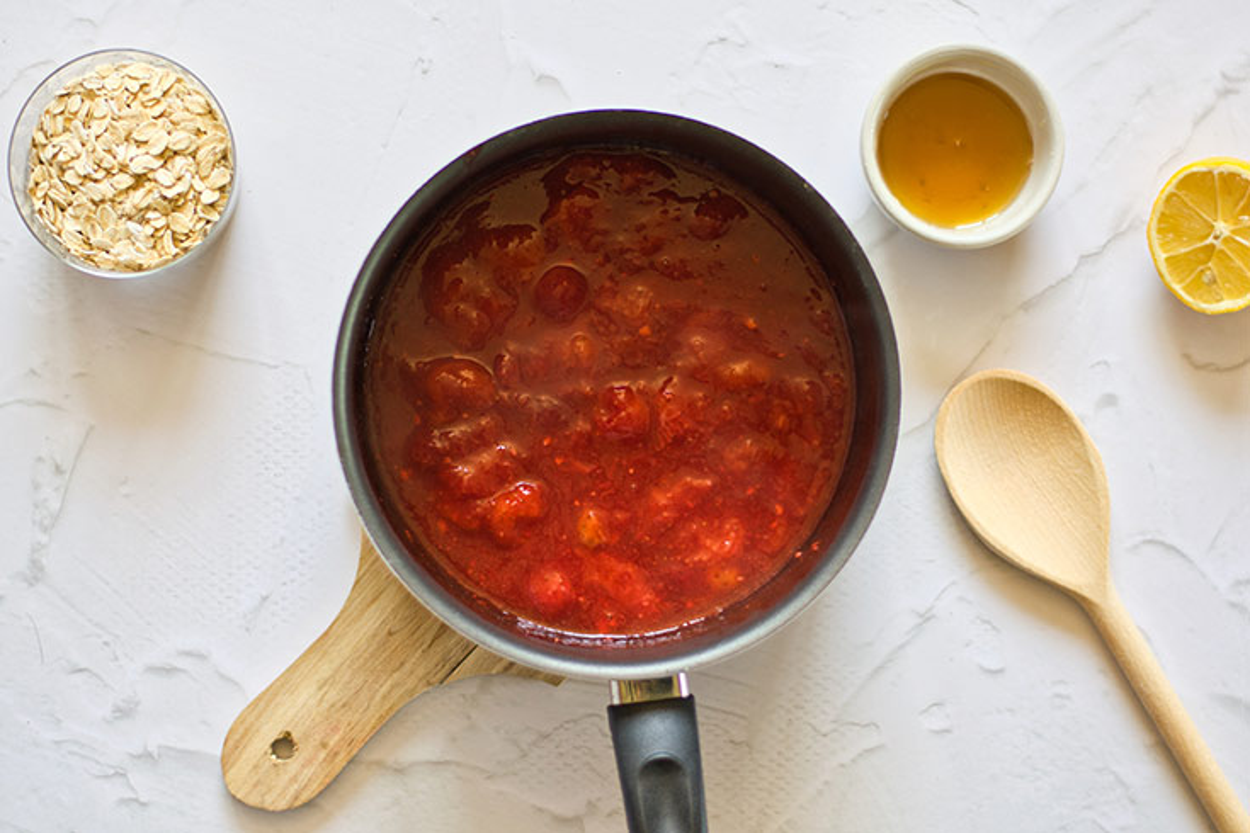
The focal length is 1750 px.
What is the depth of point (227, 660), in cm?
68.4
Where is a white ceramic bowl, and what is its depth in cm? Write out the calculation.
Location: (1033, 118)
Edge pixels: (943, 46), (1002, 240)
Span in pixels = √((1002 - 943)² + (240 - 46)²) = 203 px
Physical span ≈ 7.8 cm
Distance from the camera = focal length × physical span / span in pixels = 1750 × 7.8 / 203 = 67.2 cm
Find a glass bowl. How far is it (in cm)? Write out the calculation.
Location: (28, 138)
Edge pixels: (26, 101), (213, 240)
Span in pixels = √((213 - 26)² + (240 - 101)²) = 233 px
Physical span ≈ 9.0 cm
Distance from the camera = focal length × physical span / span in pixels = 1750 × 9.0 / 233 = 67.6 cm
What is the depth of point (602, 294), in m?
0.634
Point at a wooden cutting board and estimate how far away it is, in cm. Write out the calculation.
Location: (347, 689)
Edge pixels: (228, 787), (436, 617)
Span in pixels = √((436 - 228)² + (787 - 617)²) = 269 px
Physical span ≈ 10.2 cm
Distance from the camera = focal length × physical span / span in pixels = 1750 × 10.2 / 269 = 66.4 cm
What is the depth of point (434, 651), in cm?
66.6
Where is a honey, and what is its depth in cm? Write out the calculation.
Location: (954, 148)
Edge pixels: (890, 107), (1019, 191)
Span in pixels = √((1019 - 890)² + (191 - 107)²) = 154 px
Physical span ≈ 6.0 cm
Distance from the camera = focal length × physical span / span in pixels = 1750 × 6.0 / 154 = 68.2 cm
